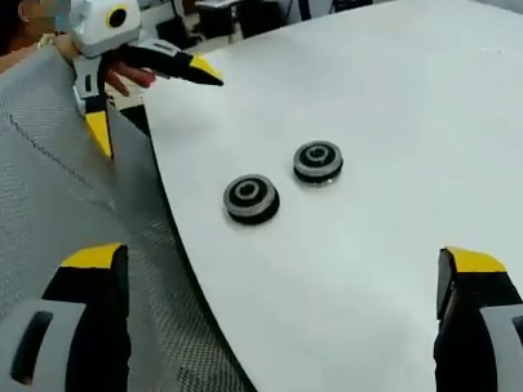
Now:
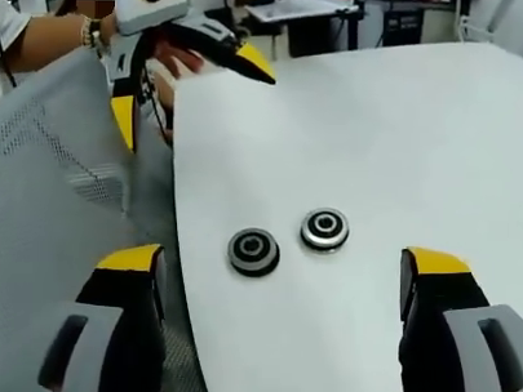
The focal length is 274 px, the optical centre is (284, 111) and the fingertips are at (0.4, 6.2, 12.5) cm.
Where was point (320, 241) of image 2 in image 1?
[315, 171]
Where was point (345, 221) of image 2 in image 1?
[337, 150]
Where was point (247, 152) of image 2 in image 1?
[224, 118]
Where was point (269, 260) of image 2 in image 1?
[268, 203]
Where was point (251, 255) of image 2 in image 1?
[247, 200]
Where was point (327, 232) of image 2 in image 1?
[320, 161]
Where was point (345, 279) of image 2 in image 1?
[347, 210]
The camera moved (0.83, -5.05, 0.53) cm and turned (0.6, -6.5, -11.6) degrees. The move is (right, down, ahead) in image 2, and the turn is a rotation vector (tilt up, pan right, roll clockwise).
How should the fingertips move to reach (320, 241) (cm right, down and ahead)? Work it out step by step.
Match in image 1: (315, 171)
Lens distortion: too large to triangulate
Estimated depth ≈ 21.4 cm
Right of the camera ≈ 3.1 cm
Down from the camera ≈ 11.1 cm
From the fingertips = (right, down, depth) − fingertips = (3.1, 11.1, 21.4) − (0.4, 6.2, 12.5) = (2.7, 4.9, 8.9) cm
If I closed now, would that point be between the fingertips? no
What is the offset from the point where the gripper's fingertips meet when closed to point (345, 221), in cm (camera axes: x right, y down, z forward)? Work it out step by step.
Match in image 1: (337, 150)
Lens distortion: too large to triangulate
Estimated depth ≈ 22.1 cm
Right of the camera ≈ 5.3 cm
Down from the camera ≈ 9.5 cm
From the fingertips = (right, down, depth) − fingertips = (5.3, 9.5, 22.1) − (0.4, 6.2, 12.5) = (4.9, 3.3, 9.6) cm
If I closed now, would that point be between the fingertips? no
